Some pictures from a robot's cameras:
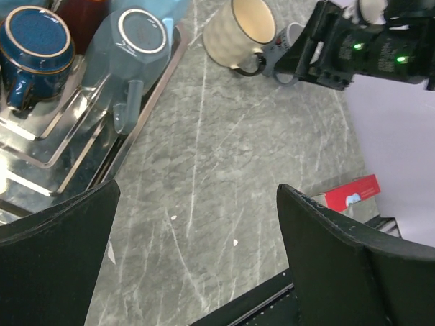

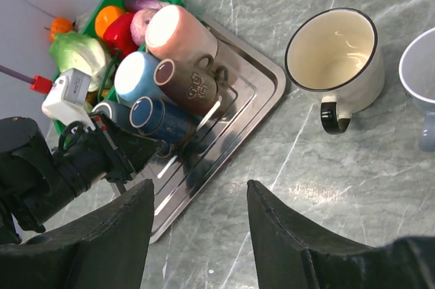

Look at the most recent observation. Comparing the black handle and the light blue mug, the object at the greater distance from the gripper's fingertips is the light blue mug.
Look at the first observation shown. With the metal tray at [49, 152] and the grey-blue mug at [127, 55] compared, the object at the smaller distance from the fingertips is the grey-blue mug.
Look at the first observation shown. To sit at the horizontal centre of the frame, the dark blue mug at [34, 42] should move right.
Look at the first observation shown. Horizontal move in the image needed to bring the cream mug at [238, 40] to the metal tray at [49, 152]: left.
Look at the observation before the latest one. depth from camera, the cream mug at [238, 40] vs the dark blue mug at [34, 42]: farther
